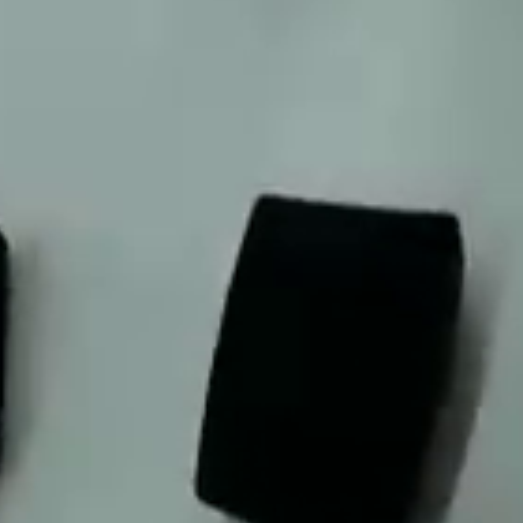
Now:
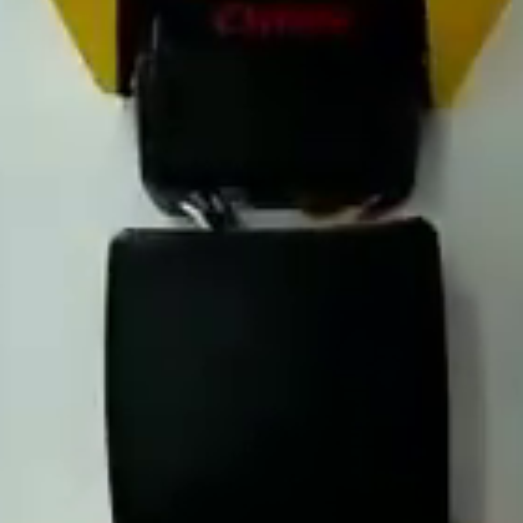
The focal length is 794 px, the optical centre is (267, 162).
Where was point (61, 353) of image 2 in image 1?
[218, 294]
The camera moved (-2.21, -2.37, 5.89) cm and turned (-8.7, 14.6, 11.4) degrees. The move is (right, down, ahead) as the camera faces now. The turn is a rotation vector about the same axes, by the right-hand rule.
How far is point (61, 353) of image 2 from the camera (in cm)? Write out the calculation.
Same point in image 1: (218, 294)
Lens distortion: too large to triangulate
Depth ≈ 13.7 cm
